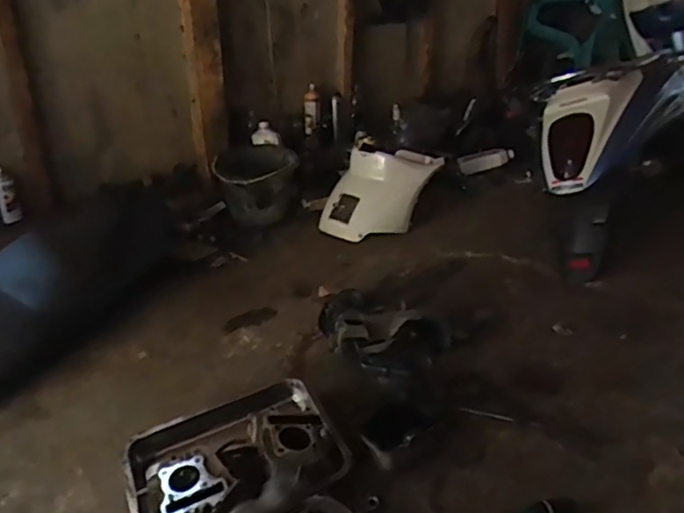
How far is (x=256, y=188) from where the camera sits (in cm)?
192.1

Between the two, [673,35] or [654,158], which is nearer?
[654,158]

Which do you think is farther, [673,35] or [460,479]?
[673,35]

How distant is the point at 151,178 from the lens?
2.003 meters

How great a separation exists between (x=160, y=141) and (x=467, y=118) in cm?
142.6

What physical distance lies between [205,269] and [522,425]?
996 millimetres

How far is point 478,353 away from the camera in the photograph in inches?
52.09

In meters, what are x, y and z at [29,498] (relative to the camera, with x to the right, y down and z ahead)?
(-0.546, 0.423, 1.036)

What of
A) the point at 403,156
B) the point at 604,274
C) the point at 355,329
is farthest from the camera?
the point at 403,156

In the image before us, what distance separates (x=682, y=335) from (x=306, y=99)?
1595mm

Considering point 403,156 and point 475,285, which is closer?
point 475,285

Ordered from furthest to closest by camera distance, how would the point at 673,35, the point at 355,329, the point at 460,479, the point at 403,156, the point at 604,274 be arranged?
the point at 673,35 > the point at 403,156 > the point at 604,274 > the point at 355,329 > the point at 460,479

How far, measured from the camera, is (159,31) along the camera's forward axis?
186.4 cm

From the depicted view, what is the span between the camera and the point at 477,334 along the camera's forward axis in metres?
1.352

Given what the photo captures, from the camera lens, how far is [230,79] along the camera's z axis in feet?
7.135

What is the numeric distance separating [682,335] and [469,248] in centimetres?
63.6

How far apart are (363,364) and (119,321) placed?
701 mm

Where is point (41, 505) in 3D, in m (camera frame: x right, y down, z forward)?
(-0.518, 0.429, 1.022)

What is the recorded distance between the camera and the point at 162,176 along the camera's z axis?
2.032 meters

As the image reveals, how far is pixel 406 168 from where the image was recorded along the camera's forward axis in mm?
1868

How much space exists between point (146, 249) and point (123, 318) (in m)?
0.204

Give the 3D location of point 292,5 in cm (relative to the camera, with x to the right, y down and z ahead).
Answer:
(-18.0, -91.9, 217.3)

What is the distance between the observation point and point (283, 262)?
1.710m
